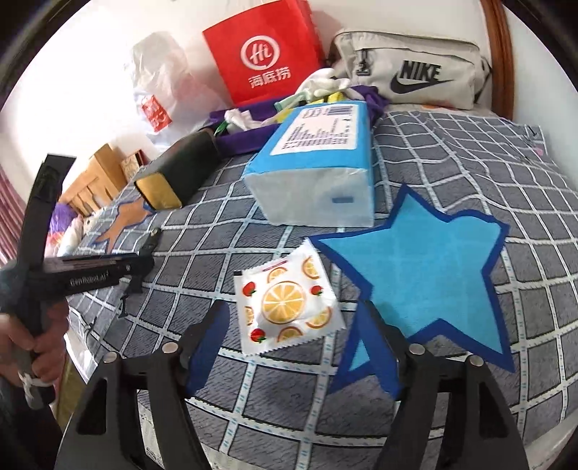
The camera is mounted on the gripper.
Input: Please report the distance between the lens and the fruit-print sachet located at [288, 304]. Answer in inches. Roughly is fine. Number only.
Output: 5
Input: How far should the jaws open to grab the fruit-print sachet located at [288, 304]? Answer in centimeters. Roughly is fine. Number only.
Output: 7
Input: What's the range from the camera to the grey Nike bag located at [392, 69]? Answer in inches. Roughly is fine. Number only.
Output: 12
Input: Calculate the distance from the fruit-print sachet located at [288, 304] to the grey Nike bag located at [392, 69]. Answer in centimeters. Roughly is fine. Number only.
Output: 45
